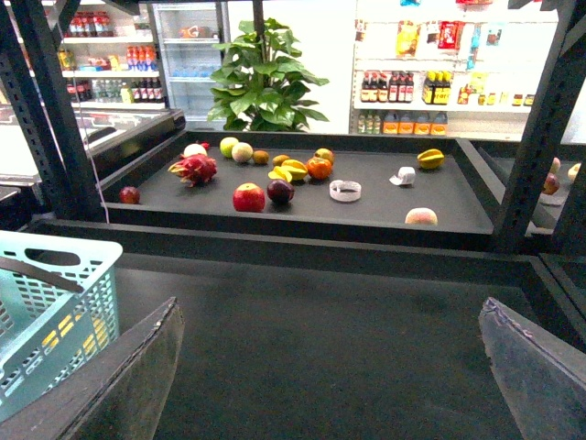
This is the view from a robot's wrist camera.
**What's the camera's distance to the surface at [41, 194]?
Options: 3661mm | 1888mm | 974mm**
974mm

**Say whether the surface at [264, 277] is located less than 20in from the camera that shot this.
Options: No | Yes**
No

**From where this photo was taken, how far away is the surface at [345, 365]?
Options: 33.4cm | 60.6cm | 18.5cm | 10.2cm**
60.6cm

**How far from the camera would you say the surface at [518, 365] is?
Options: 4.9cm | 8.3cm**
8.3cm

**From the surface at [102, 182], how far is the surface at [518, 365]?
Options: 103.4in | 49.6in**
49.6in

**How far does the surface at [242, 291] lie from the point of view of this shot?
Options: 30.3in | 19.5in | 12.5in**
30.3in

